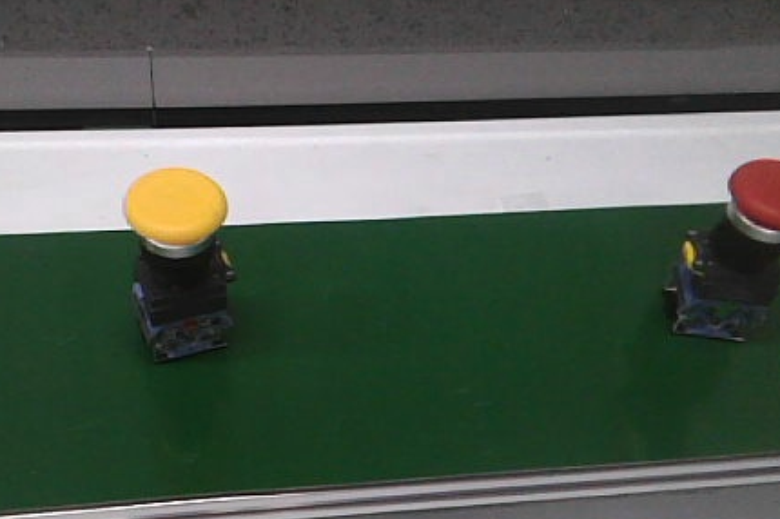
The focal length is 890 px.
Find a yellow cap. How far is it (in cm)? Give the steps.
Location: (173, 207)
Edge pixels: (126, 206), (225, 206)
Apparent size = 225 − 126 = 99 px
Real size ≈ 3.6 cm
Depth = focal length × real size / apparent size = 890 × 3.6 / 99 = 32.4 cm
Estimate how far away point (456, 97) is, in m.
0.588
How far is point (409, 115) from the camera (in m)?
0.594
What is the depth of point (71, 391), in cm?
36.2
